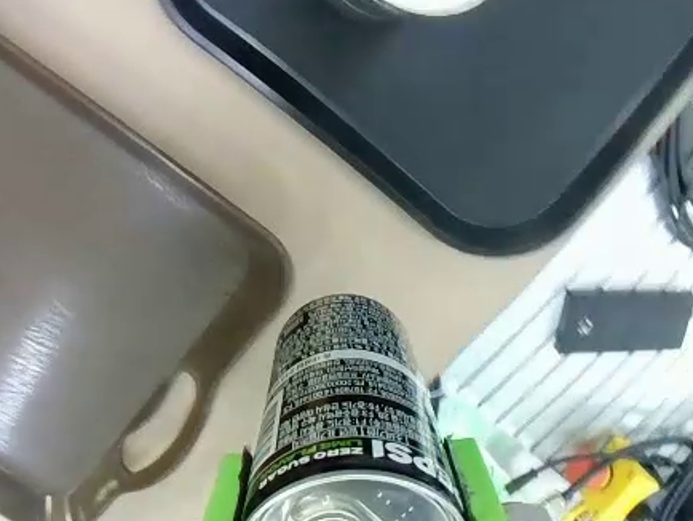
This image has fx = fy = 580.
farther one between the surface at (376, 496) and the black drink can at pixel (345, 393): black drink can at pixel (345, 393)
depth to the surface at (178, 194) (cm): 28.6
estimated depth of the surface at (447, 114) (cm): 28.5
depth of the surface at (39, 518) (cm): 34.5
straight-line distance the black drink can at pixel (345, 393) to the surface at (178, 194) (cm): 18.8
est. distance the surface at (219, 3) to the surface at (176, 170) (cm): 8.5
the surface at (176, 170) distance to camera (cm): 27.8
